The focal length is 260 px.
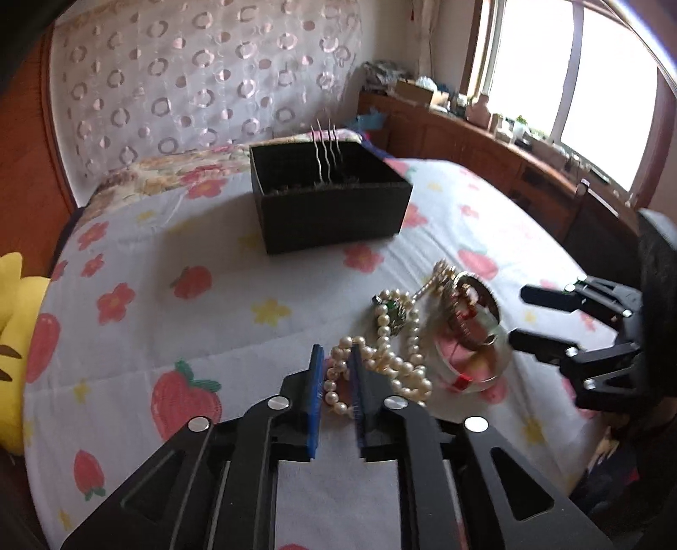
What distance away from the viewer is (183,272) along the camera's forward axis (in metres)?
0.188

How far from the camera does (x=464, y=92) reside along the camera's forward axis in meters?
1.349

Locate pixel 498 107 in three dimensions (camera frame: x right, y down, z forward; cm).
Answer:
(115.8, -130.3, 126.7)

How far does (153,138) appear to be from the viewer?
1283 mm

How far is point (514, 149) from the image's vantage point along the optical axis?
0.967m

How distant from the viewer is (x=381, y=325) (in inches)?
6.67

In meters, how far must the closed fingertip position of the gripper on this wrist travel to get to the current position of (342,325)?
0.043

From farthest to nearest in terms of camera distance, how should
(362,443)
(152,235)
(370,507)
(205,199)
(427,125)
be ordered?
(427,125) > (205,199) > (152,235) > (370,507) > (362,443)

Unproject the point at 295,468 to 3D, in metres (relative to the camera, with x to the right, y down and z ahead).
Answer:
(-0.022, 0.093, 0.110)

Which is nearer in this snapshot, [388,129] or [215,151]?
[215,151]

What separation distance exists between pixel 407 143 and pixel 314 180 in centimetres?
166.0

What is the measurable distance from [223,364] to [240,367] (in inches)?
0.45

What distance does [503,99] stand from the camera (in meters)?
1.215

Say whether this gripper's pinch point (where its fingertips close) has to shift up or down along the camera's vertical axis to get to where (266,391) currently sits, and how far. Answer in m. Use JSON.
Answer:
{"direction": "down", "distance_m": 0.024}

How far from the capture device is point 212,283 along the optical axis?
18.5 centimetres

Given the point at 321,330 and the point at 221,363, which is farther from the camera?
the point at 321,330

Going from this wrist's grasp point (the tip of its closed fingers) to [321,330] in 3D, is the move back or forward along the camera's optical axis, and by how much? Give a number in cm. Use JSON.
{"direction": "forward", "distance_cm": 3.8}

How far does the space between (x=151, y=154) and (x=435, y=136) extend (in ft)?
6.492

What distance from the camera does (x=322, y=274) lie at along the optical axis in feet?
0.662

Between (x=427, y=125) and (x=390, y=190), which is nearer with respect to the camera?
(x=390, y=190)

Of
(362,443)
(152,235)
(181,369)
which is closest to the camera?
(362,443)

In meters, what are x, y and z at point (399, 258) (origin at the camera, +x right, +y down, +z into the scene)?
(0.054, -0.026, 0.224)

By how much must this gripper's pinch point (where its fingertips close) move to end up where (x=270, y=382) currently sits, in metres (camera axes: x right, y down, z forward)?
(-0.039, 0.020, 0.010)

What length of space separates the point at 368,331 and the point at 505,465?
0.422 feet

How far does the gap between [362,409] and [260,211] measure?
0.554 ft

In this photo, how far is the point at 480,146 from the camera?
111.8 cm

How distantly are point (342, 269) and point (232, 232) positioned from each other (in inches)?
4.39
